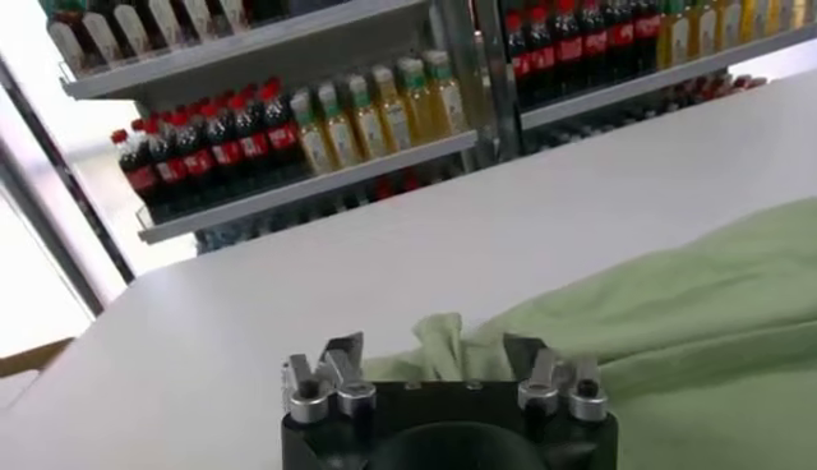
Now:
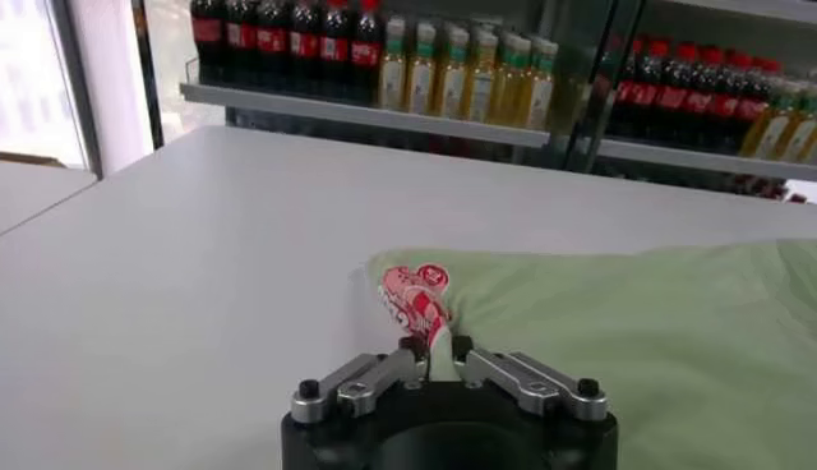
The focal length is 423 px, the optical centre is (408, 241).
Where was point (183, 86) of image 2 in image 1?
[141, 233]
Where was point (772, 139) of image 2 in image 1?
[682, 43]
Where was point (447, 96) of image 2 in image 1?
[369, 139]
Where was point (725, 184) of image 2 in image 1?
[668, 96]
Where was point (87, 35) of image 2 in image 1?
[58, 219]
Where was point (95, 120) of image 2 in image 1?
[93, 288]
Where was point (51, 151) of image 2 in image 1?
[68, 331]
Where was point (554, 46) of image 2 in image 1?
[444, 54]
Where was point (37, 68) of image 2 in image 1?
[29, 266]
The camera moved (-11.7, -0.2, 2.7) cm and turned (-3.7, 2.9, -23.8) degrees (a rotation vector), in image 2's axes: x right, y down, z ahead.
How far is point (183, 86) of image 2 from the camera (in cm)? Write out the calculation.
Same point in image 1: (141, 233)
Lens distortion: small
Without the rotation = (141, 233) rotated by (3.7, -2.9, 23.8) degrees = (140, 89)
Disparity in x = 140 - 183 = -43 px
Pixels from centre = 140 - 408 = -268 px
Depth = (focal length * move right - pixels from centre * move ahead) / disparity = (423 * (-11.7) - (-268) * 2.7) / (-43) = (-4949.1 - (-723.6)) / (-43) = -4225.5 / (-43) = 98.3 cm
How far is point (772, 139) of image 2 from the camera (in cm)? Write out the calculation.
Same point in image 1: (682, 43)
Lens distortion: small
Without the rotation = (682, 43) rotated by (3.7, -2.9, 23.8) degrees = (719, 141)
Disparity in x = 719 - 772 = -53 px
Pixels from centre = 719 - 408 = 311 px
Depth = (focal length * move right - pixels from centre * move ahead) / disparity = (423 * (-11.7) - 311 * 2.7) / (-53) = (-4949.1 - 839.7) / (-53) = -5788.8 / (-53) = 109.2 cm
